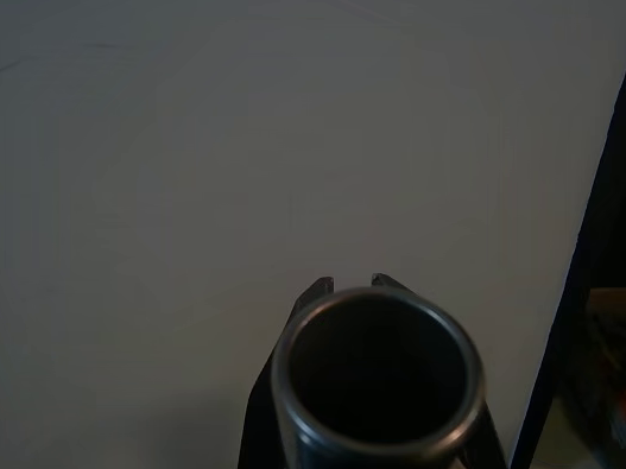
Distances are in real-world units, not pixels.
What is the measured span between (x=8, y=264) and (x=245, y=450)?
284 mm

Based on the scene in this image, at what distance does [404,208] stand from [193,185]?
0.15m

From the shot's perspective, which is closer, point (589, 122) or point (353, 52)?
point (353, 52)

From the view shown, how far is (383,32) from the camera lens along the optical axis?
266 mm

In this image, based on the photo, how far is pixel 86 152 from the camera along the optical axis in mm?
266

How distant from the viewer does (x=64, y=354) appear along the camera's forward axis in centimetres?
34.1

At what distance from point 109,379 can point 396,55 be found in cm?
31.0

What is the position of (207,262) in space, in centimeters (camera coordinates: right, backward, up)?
(-7.2, -32.7, -2.0)

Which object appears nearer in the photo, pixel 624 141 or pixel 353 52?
pixel 353 52

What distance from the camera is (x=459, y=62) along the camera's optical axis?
11.27 inches

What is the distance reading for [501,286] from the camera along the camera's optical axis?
419mm

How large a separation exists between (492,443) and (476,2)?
0.27 m

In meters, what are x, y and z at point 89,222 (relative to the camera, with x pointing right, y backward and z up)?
(-0.135, -0.290, 0.007)

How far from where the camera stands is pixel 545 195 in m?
0.37

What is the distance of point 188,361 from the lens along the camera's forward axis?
0.37 metres

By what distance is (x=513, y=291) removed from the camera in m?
0.43

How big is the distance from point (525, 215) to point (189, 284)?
26.5cm

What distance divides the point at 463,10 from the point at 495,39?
3.0 centimetres

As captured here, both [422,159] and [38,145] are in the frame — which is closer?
[38,145]

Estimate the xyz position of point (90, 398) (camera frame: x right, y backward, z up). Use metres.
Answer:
(-0.174, -0.370, -0.129)

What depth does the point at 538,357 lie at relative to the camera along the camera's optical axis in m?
0.50
